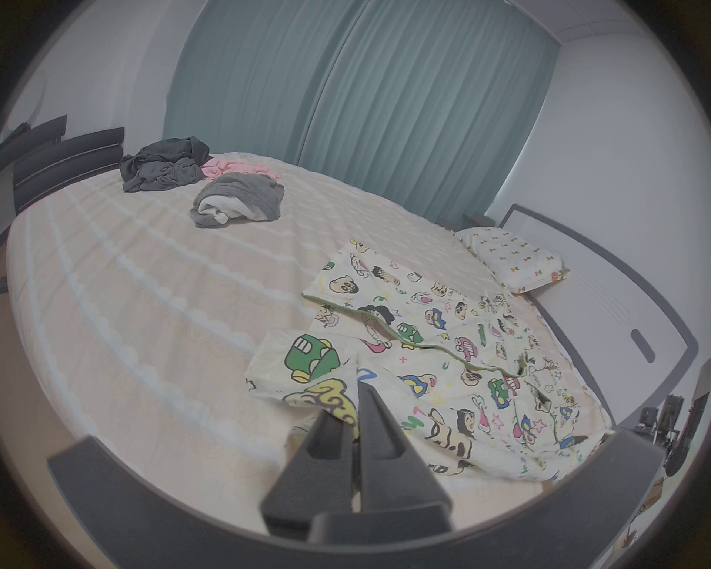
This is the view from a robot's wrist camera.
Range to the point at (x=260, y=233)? 332 millimetres
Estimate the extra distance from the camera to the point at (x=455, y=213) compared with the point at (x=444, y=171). 213 millimetres
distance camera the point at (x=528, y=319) 570 millimetres
